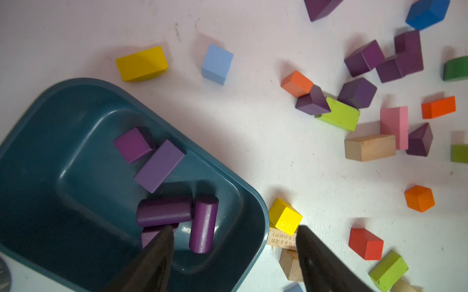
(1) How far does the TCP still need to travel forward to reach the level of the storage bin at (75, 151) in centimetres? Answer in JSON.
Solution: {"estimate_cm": 10.5}
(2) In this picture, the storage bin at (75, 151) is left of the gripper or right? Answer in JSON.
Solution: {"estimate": "left"}
